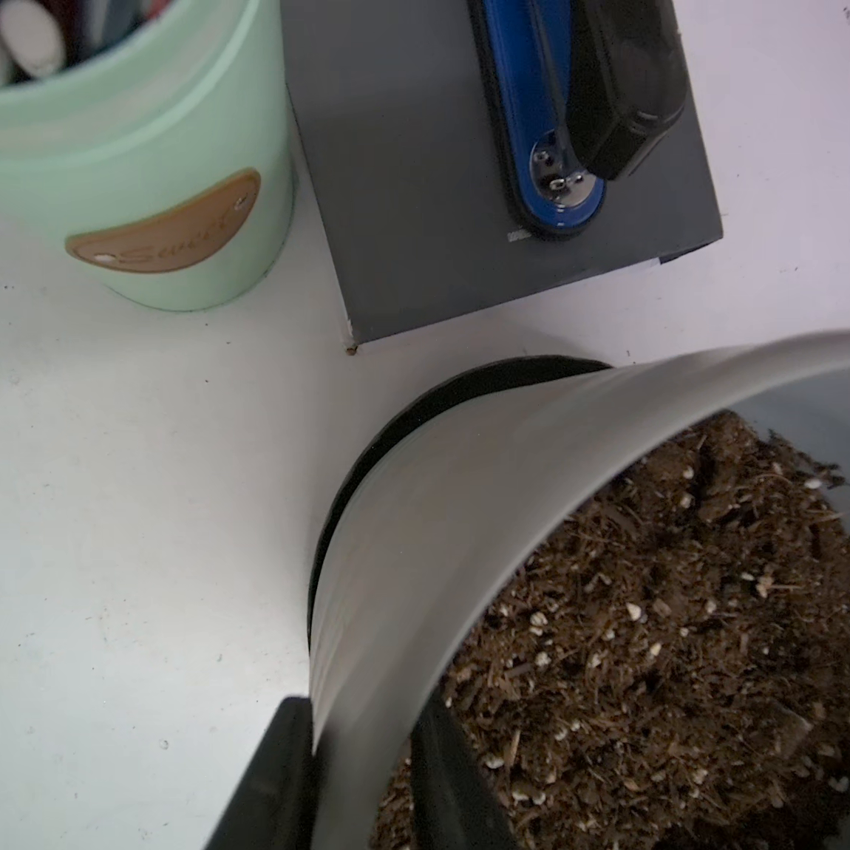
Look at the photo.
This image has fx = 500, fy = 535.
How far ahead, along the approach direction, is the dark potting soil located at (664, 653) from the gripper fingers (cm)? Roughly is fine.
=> roughly 5 cm
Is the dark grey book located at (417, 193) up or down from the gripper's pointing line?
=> up
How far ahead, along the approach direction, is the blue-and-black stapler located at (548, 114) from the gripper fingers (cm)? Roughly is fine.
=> roughly 16 cm
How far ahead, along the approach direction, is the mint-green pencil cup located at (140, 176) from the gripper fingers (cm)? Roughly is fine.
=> roughly 6 cm
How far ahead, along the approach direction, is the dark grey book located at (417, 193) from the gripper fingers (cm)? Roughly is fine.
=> roughly 16 cm
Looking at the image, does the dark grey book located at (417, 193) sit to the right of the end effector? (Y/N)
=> Y
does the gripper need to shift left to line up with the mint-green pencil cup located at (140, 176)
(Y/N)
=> Y
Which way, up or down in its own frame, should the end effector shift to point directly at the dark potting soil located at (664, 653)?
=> down
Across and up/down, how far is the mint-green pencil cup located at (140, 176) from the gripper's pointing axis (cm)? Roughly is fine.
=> 5 cm left, 9 cm up
